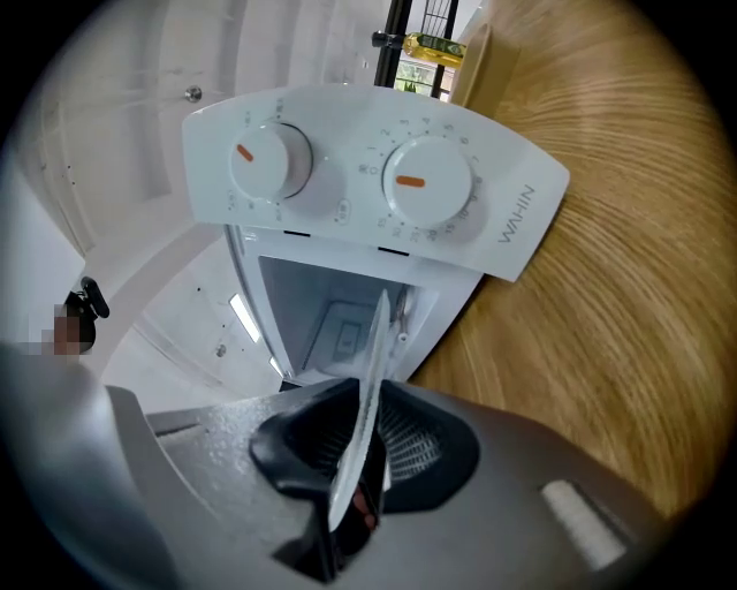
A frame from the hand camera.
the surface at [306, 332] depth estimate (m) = 0.35
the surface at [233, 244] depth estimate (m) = 0.14
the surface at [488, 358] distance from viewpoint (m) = 0.12
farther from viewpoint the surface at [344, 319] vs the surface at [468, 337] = surface at [344, 319]
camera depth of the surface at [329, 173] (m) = 0.07
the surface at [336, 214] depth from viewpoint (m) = 0.09
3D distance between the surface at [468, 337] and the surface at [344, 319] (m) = 0.37
